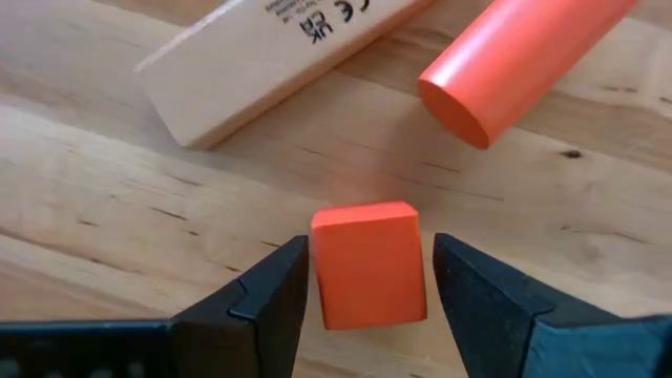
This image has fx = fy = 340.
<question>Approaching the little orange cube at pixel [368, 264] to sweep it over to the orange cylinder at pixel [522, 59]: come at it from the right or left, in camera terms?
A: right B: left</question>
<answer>B</answer>
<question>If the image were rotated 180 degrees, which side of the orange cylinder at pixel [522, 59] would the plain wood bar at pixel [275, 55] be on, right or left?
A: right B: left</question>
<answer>A</answer>
